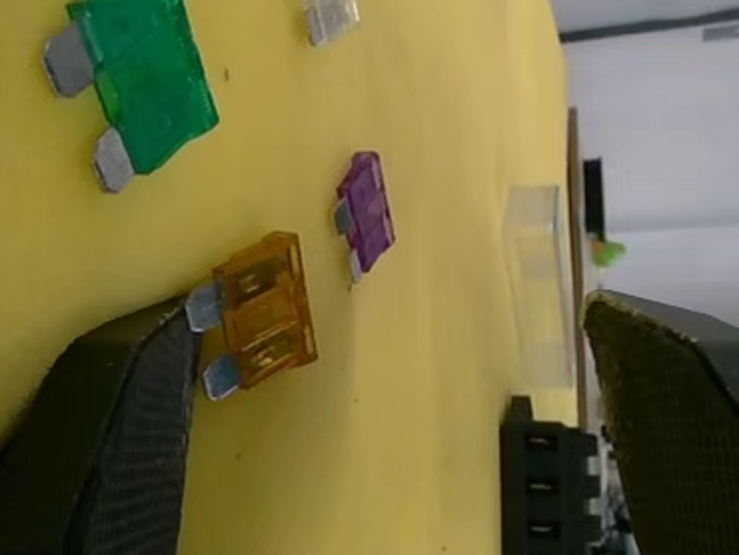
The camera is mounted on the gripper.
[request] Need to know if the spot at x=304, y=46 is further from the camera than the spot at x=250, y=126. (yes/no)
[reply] Yes
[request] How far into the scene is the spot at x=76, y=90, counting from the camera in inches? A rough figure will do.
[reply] Close to 3 inches.
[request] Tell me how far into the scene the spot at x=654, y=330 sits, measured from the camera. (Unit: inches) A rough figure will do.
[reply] The camera is 3 inches from the spot at x=654, y=330.
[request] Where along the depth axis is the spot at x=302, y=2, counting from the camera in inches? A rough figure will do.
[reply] Somewhere near 5 inches.
